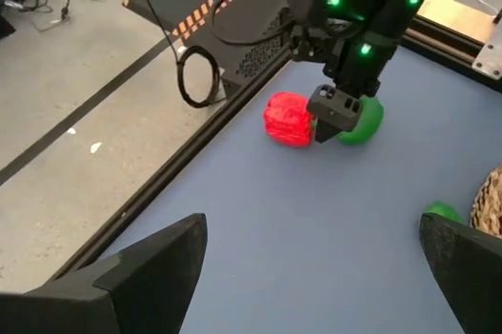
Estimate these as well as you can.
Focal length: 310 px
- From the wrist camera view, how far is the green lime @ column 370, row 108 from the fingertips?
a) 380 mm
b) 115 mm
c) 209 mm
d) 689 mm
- a
